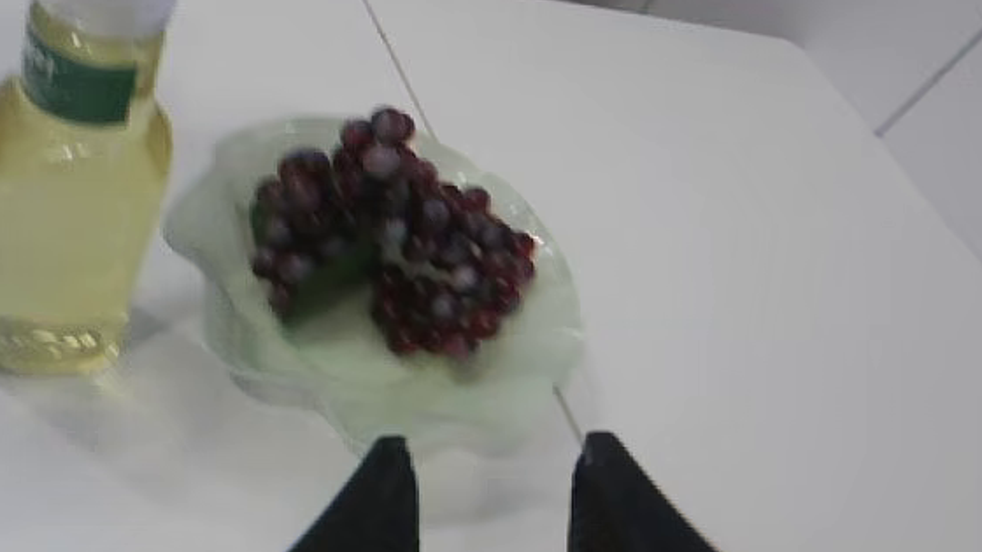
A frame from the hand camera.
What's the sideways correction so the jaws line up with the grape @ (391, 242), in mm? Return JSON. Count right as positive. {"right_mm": -47}
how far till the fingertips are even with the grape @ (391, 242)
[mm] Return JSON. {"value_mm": 315}
